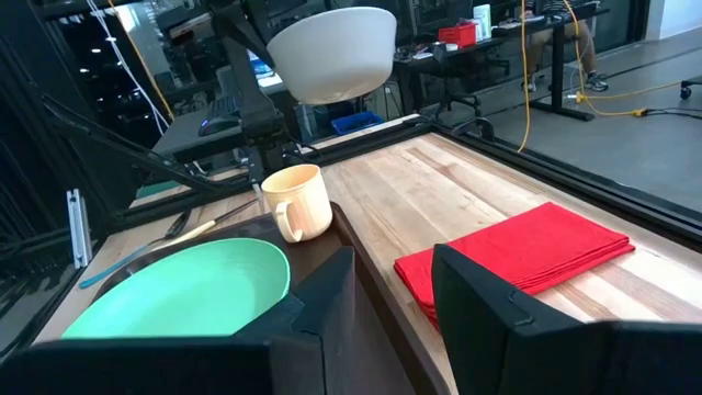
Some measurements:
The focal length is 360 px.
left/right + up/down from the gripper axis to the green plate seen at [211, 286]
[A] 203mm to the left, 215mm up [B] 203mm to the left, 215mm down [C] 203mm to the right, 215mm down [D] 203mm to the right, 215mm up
B

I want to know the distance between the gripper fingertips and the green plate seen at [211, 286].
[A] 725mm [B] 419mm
B

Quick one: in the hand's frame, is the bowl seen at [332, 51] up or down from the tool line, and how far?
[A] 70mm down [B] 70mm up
B

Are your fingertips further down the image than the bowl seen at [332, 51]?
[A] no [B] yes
B

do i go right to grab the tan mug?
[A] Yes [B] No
B

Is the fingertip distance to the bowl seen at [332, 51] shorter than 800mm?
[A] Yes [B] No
A

